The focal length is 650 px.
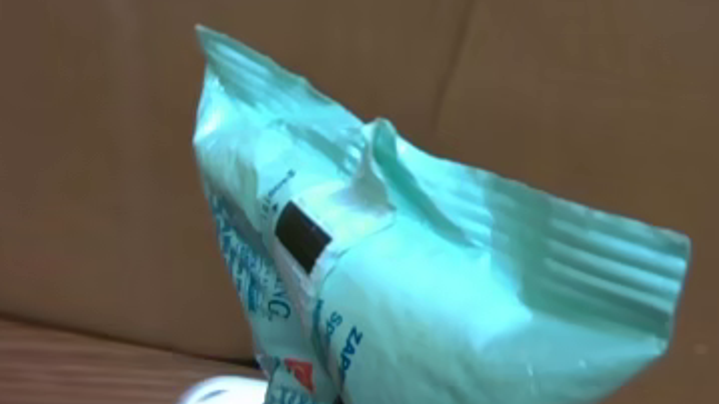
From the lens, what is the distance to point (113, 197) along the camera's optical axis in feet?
1.159

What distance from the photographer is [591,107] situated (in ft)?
0.881

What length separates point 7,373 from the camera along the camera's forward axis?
429 millimetres

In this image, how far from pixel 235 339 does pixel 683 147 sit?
11.63 inches

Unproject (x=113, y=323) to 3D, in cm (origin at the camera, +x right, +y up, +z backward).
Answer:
(-15.7, -7.8, -44.0)

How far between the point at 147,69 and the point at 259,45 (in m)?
0.054

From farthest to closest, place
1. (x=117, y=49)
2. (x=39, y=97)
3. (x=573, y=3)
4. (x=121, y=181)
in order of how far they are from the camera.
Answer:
1. (x=121, y=181)
2. (x=39, y=97)
3. (x=117, y=49)
4. (x=573, y=3)

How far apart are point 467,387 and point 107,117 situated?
10.98 inches

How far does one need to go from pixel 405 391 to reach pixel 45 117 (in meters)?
0.295

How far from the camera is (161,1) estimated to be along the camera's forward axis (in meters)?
0.265

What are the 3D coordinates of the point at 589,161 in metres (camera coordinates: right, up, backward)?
(0.106, 0.019, -0.289)

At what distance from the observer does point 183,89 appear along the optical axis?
296 millimetres

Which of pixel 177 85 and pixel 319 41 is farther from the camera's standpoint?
pixel 177 85

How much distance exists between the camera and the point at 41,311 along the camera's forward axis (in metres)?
0.443

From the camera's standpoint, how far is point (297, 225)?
0.293 ft

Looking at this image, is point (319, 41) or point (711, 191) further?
point (711, 191)

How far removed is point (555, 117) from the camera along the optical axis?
275 millimetres
